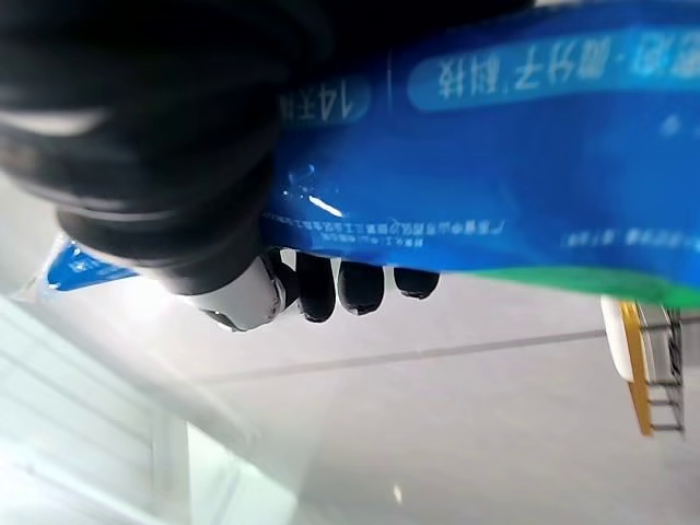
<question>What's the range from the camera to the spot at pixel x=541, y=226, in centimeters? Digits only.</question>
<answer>6.5</answer>
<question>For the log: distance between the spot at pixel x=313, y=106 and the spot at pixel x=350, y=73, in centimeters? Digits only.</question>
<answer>1.0</answer>
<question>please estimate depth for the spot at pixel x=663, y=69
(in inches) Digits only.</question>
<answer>1.9</answer>
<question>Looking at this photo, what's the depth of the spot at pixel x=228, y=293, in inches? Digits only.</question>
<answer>3.7</answer>
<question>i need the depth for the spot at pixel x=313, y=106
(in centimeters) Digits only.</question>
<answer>7.4</answer>
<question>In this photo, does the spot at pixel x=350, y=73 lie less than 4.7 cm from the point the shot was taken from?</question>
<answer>no</answer>
